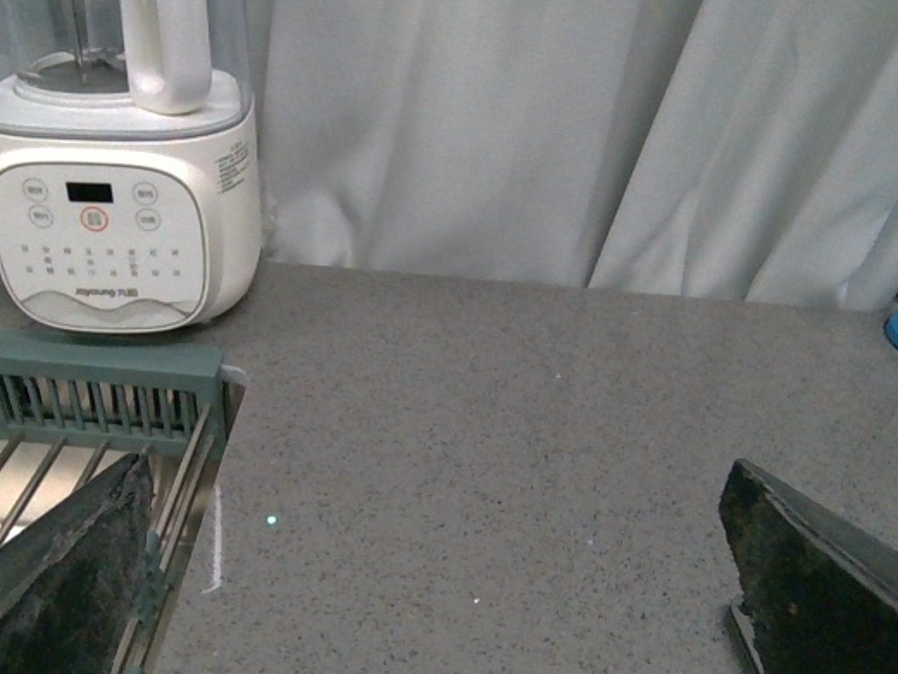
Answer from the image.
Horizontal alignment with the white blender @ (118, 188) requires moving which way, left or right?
left
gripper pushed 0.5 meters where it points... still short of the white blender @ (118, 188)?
no
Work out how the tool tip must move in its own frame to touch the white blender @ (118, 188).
left: 0.177 meters / down: 0.068 meters / forward: 0.375 meters
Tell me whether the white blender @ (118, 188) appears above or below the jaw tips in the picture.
above
